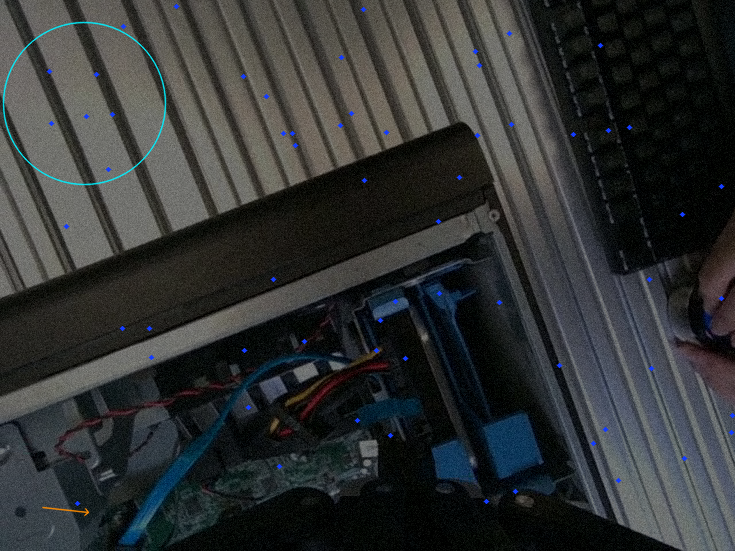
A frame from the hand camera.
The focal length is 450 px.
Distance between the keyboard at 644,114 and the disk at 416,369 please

0.276 meters

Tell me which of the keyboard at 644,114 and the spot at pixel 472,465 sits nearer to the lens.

The spot at pixel 472,465

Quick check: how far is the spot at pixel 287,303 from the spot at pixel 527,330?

0.102 meters

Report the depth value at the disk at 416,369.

0.206 meters

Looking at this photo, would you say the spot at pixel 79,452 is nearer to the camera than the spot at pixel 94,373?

No

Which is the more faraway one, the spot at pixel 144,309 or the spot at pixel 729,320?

The spot at pixel 729,320

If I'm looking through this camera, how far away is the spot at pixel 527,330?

0.194 meters

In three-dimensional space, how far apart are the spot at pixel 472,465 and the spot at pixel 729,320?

0.239 meters

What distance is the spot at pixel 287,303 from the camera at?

0.185 meters

